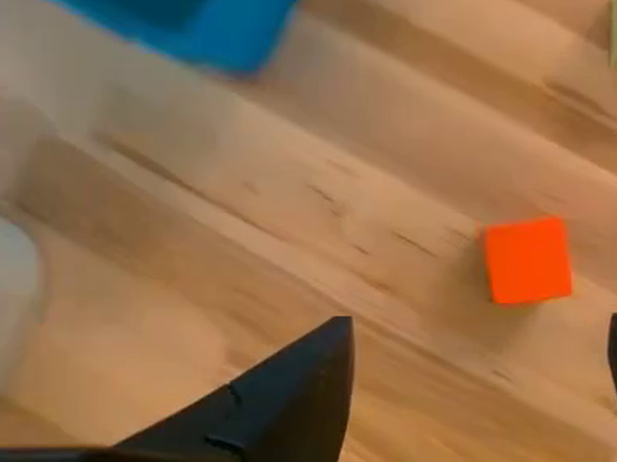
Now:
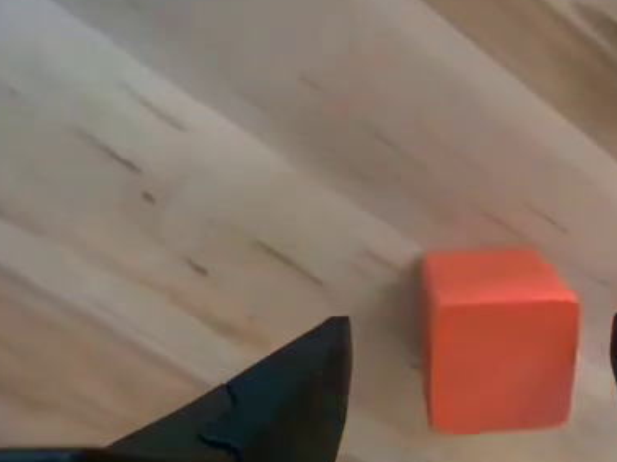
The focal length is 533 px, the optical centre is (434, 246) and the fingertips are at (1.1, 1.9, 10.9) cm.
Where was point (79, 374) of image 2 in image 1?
[302, 321]
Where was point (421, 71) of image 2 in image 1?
[468, 126]
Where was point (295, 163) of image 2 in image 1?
[412, 186]
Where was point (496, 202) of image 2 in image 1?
[522, 192]
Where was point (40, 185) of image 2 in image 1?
[285, 214]
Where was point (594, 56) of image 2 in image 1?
[560, 105]
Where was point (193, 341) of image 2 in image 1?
[362, 296]
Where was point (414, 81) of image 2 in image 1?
[466, 132]
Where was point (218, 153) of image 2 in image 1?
[370, 185]
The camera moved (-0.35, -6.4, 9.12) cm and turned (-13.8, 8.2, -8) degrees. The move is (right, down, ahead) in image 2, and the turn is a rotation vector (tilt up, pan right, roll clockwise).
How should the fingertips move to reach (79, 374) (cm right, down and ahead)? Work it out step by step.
Same point in image 1: (302, 321)
Lens distortion: small
Corrected for the turn = (302, 321) rotated by (13.8, -8.2, 8) degrees = (217, 167)
Shift in y = 167 - 374 = -207 px
Pixels from centre = 167 - 246 = -79 px
Depth = (focal length * move down - pixels from centre * move ahead) / shift = (533 * (-6.4) - (-79) * 9.12) / (-207) = (-3411.2 - (-720.48)) / (-207) = -2690.72 / (-207) = 13.0 cm
Right of the camera: about -8.8 cm
Down from the camera: about 3.2 cm
Offset = (right, down, depth) - fingertips = (-8.8, 3.2, 13.0) - (1.1, 1.9, 10.9) = (-9.9, 1.3, 2.1) cm
Between the fingers? no
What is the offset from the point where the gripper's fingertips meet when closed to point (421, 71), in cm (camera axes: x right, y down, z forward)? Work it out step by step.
Same point in image 1: (468, 126)
Lens distortion: small
Corrected for the turn = (468, 126) rotated by (13.8, -8.2, 8) degrees = (418, -18)
Shift in y = -18 - 71 = -89 px
Pixels from centre = -18 - 246 = -264 px
Depth = (focal length * move down - pixels from centre * move ahead) / shift = (533 * (-6.4) - (-264) * 9.12) / (-89) = (-3411.2 - (-2407.68)) / (-89) = -1003.52 / (-89) = 11.3 cm
Right of the camera = (x - centre x) * depth / focal length = (421 - 434) * 11.3 / 533 = -0.3 cm
Down from the camera = (y - centre y) * depth / focal length = (71 - 246) * 11.3 / 533 = -3.7 cm
Offset = (right, down, depth) - fingertips = (-0.3, -3.7, 11.3) - (1.1, 1.9, 10.9) = (-1.4, -5.6, 0.4) cm
Between the fingers? no
